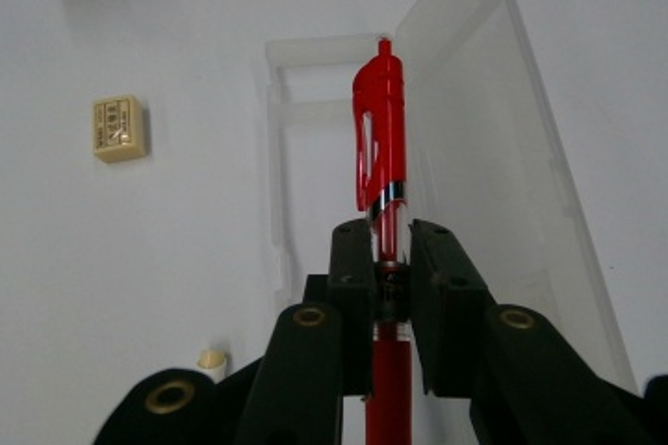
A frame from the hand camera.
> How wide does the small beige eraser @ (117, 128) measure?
24 mm.
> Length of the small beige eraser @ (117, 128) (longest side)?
36 mm.
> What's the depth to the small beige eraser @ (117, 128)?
209 mm.
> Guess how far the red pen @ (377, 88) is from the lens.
99 mm.
